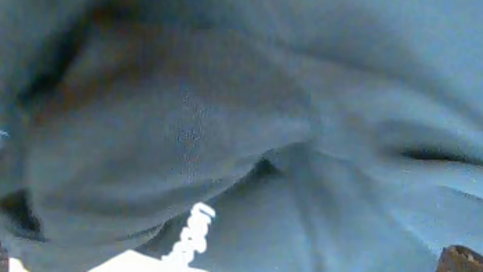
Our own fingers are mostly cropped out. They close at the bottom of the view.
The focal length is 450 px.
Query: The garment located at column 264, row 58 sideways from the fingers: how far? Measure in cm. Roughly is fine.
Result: right by 2cm
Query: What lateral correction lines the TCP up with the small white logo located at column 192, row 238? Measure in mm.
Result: left by 15mm
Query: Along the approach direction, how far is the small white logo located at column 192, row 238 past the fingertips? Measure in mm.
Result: 101mm
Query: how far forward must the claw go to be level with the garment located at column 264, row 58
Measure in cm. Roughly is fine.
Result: 12cm
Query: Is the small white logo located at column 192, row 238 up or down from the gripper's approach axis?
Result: down
